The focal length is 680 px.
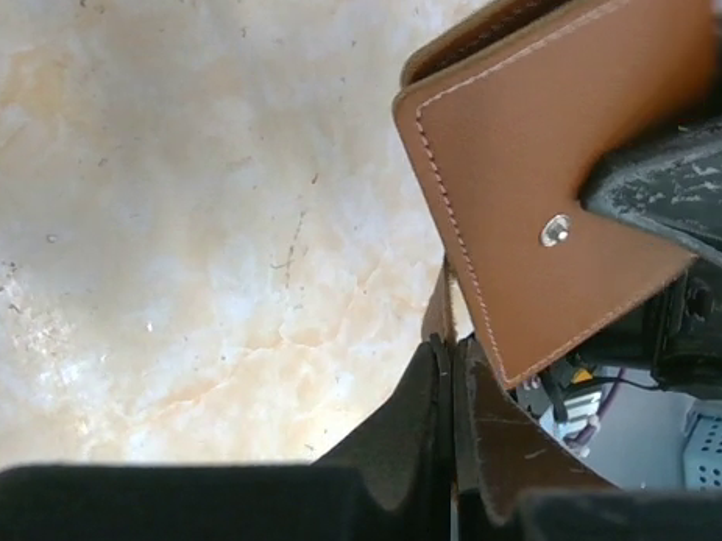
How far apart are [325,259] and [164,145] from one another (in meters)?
0.088

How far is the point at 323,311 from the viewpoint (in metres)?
0.303

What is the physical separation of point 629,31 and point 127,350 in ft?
0.607

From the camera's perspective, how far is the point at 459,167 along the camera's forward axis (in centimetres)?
12.6

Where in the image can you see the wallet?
[560, 190]

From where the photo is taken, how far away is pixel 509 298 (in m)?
0.157

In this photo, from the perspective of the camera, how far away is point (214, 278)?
25.9cm

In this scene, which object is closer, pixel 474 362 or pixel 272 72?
pixel 474 362

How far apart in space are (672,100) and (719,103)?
0.018 m

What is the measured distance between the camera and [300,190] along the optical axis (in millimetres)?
289

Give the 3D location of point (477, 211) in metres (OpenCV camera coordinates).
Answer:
(0.024, -0.012, 0.135)

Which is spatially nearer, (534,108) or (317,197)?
(534,108)

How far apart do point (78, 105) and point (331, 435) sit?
0.565 ft

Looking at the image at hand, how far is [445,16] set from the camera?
1.176 feet

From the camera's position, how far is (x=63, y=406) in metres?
0.221

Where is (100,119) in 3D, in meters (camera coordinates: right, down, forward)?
(-0.081, -0.048, 0.225)

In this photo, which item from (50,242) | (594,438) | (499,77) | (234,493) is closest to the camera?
(234,493)

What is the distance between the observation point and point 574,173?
0.463ft
